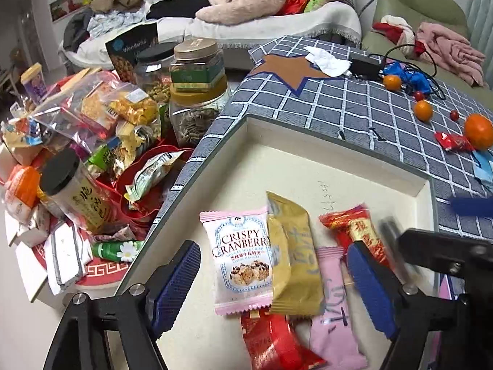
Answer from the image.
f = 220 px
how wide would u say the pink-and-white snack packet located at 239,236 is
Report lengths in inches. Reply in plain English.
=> The real width of the pink-and-white snack packet located at 239,236 is roughly 1.5 inches.
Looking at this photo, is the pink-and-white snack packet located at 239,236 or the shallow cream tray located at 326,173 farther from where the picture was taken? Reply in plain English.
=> Given the pink-and-white snack packet located at 239,236 and the shallow cream tray located at 326,173, the farther one from the lens is the shallow cream tray.
